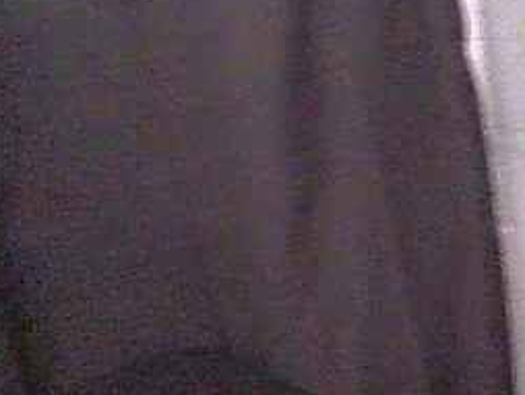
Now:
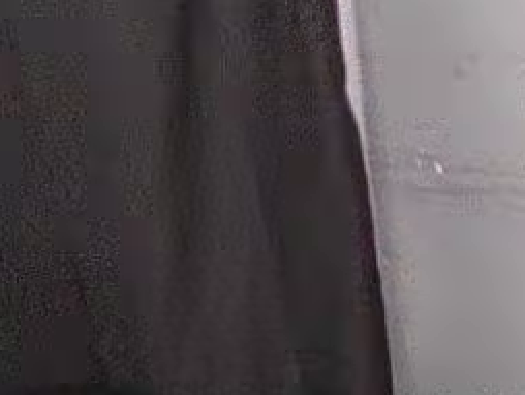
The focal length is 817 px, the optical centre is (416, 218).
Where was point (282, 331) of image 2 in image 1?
[401, 301]
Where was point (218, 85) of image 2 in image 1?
[335, 49]
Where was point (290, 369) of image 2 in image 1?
[409, 340]
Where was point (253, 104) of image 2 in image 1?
[370, 67]
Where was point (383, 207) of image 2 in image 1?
[505, 173]
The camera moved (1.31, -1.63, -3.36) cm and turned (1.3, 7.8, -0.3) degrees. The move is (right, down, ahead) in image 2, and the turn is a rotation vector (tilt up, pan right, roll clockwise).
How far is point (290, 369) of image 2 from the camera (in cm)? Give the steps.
Match in image 1: (409, 340)
Lens distortion: small
Without the rotation = (409, 340) rotated by (-1.3, -7.8, 0.3) degrees = (296, 360)
Disparity in y = 360 - 369 = -9 px, too small to triangulate
Estimated depth ≈ 93.6 cm
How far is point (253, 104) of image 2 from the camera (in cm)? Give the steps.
Match in image 1: (370, 67)
Lens distortion: small
Without the rotation = (370, 67) rotated by (-1.3, -7.8, 0.3) degrees = (258, 83)
Disparity in y = 83 - 104 = -21 px
Pixels from centre = 83 - 218 = -135 px
Depth = (focal length * move down - pixels from centre * move ahead) / disparity = (817 * (-1.63) - (-135) * (-3.36)) / (-21) = (-1331.71 - 453.6) / (-21) = -1785.31 / (-21) = 85.0 cm
